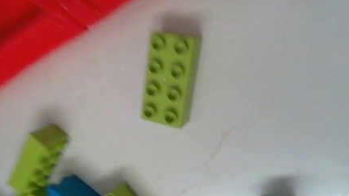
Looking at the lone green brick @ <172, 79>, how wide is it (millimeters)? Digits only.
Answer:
34
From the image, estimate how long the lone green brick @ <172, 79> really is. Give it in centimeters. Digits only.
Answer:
6.3
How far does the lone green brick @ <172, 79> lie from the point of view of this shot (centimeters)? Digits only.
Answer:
21.6
